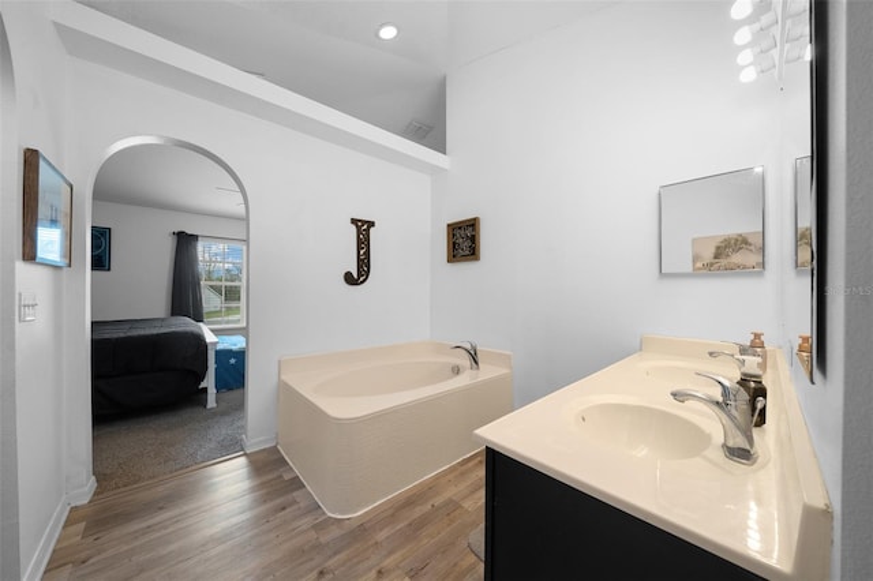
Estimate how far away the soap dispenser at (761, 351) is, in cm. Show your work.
Endpoints: (755, 331), (762, 372)
Physical span ≈ 17.4 cm
Apparent span = √((762 - 755)² + (372 - 331)²) = 42 px
Focal length ≈ 320 px
Depth = focal length · physical span / apparent span = 320 · 17.4 / 42 = 132.6 cm
